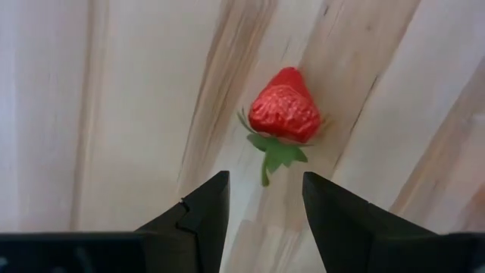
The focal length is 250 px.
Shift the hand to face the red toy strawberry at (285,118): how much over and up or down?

0.6 cm to the right; 2.9 cm up

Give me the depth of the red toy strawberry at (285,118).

9.9 cm

